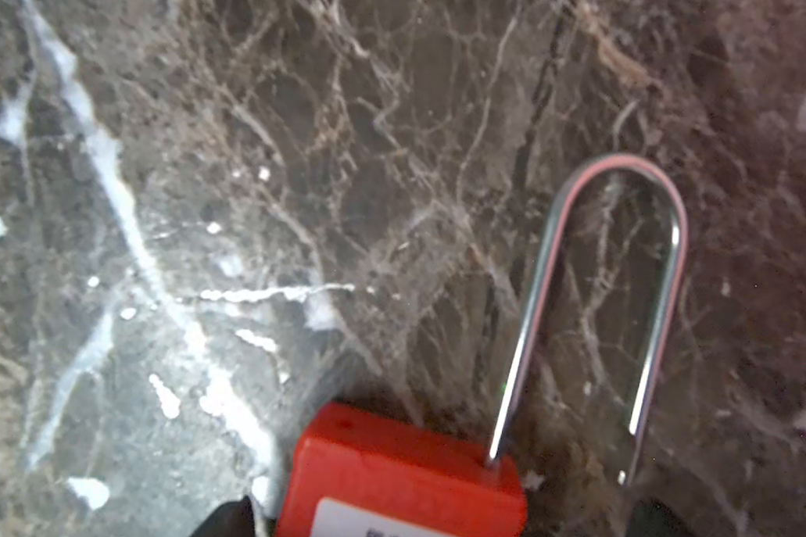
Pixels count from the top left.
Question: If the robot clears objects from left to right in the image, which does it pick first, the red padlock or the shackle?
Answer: The red padlock

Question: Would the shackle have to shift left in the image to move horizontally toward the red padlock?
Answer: Yes

